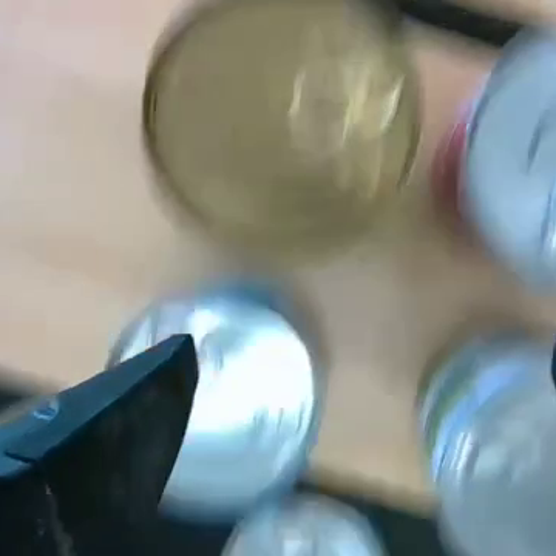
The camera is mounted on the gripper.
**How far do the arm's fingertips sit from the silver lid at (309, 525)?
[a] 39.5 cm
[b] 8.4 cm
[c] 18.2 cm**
[c] 18.2 cm

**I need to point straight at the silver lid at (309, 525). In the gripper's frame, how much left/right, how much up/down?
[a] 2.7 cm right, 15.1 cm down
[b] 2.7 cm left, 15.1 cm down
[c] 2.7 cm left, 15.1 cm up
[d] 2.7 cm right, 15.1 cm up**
[b] 2.7 cm left, 15.1 cm down

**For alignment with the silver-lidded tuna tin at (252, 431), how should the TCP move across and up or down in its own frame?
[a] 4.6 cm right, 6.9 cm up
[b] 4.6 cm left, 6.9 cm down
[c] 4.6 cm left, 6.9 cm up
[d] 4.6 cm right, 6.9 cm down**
[b] 4.6 cm left, 6.9 cm down

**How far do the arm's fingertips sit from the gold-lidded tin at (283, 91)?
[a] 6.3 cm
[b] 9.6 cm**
[b] 9.6 cm

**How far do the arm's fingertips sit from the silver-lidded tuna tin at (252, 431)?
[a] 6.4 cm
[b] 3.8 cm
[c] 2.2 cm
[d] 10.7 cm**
[d] 10.7 cm

